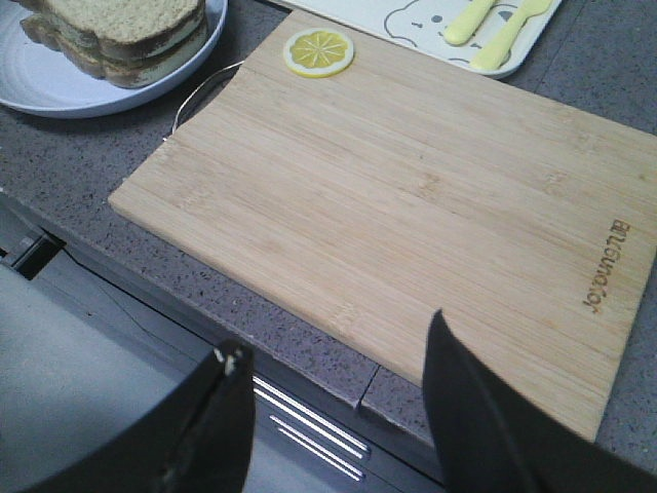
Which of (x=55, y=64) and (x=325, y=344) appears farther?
(x=55, y=64)

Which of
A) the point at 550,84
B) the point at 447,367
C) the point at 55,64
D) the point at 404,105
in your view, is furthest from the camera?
the point at 55,64

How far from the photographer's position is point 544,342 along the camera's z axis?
0.29m

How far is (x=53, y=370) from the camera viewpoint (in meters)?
1.18

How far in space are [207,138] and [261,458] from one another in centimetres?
86.6

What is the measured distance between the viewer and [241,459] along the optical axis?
96mm

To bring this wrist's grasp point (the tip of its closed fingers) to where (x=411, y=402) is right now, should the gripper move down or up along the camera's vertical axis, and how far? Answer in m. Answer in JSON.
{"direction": "down", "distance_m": 0.063}

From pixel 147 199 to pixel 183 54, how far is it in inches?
5.59

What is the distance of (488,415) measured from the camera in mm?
78

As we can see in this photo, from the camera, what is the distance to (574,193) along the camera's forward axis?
0.34 meters

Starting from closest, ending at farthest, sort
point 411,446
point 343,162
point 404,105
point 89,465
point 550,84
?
point 89,465 → point 411,446 → point 343,162 → point 404,105 → point 550,84

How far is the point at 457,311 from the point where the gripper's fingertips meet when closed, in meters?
0.20

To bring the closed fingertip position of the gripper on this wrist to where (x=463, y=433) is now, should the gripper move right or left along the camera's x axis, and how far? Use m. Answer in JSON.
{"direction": "right", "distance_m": 0.019}

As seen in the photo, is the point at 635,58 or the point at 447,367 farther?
the point at 635,58

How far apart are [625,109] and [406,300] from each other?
24.9 centimetres

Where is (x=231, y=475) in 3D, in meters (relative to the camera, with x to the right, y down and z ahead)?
(-0.016, 0.042, 0.089)

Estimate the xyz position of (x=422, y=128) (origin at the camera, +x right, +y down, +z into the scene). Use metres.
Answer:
(0.071, -0.078, 0.372)

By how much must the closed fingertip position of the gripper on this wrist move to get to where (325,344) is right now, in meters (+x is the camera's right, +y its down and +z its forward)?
(-0.003, 0.035, 0.191)

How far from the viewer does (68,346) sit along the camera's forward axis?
121.1 cm

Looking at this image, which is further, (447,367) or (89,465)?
(447,367)

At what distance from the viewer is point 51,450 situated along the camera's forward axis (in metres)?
1.09

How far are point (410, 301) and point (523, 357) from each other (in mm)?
68

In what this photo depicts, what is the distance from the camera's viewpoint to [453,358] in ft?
0.32

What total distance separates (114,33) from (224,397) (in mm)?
376

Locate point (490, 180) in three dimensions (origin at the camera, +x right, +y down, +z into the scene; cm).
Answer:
(11.2, -3.7, 34.5)

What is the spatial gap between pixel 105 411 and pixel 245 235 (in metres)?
0.99

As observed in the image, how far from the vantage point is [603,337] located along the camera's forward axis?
286 millimetres
